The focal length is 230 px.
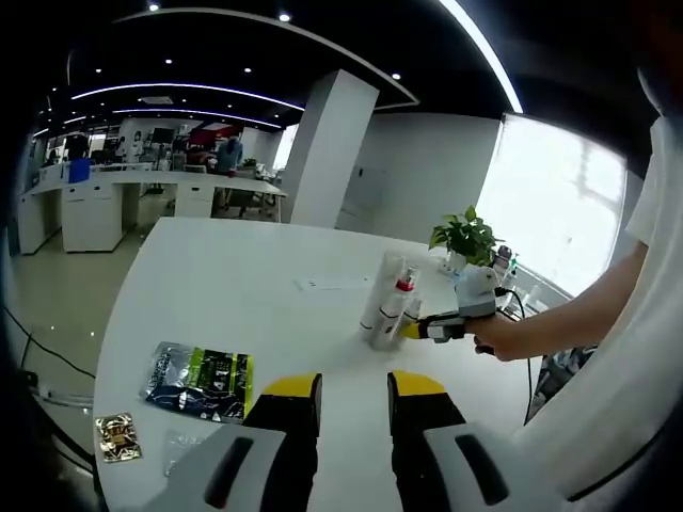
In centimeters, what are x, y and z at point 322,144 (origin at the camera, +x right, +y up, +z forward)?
(-35.6, 155.2, 245.7)

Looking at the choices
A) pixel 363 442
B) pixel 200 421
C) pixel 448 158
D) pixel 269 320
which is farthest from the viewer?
pixel 448 158

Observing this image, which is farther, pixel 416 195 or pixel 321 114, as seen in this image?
pixel 416 195

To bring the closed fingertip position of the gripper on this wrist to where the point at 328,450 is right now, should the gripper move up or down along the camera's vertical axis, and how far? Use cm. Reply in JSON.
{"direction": "down", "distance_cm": 16.3}

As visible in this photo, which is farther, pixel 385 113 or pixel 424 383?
pixel 385 113

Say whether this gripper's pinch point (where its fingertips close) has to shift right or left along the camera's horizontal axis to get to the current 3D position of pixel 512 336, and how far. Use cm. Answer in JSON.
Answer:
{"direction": "right", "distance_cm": 24.3}

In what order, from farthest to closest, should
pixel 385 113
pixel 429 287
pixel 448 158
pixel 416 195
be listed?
pixel 385 113 → pixel 416 195 → pixel 448 158 → pixel 429 287

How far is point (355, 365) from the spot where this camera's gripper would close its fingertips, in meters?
0.26

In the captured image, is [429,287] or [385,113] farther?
[385,113]

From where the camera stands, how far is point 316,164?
2.56 metres

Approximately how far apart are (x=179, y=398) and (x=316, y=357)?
228 millimetres

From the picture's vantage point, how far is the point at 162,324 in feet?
0.90

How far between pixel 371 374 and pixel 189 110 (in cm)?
688.3

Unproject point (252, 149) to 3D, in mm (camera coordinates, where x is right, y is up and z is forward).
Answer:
(-2784, 3385, 5236)

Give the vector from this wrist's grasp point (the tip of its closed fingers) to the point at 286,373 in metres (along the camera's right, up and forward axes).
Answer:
(-0.094, -0.102, 0.176)

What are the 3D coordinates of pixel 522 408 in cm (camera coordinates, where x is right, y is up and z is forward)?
(36.9, -29.7, 31.3)

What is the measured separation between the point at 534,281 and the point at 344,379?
2402 mm

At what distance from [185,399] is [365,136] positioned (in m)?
4.28

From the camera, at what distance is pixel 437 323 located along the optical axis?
36.1cm

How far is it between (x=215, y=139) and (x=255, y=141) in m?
2.15

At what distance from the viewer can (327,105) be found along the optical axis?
2.20 metres

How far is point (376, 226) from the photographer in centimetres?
343.3

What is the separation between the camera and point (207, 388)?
220mm

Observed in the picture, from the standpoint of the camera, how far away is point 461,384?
370mm

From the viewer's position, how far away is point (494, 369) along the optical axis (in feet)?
1.42

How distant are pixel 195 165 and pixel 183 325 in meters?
3.28

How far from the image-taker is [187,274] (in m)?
0.42
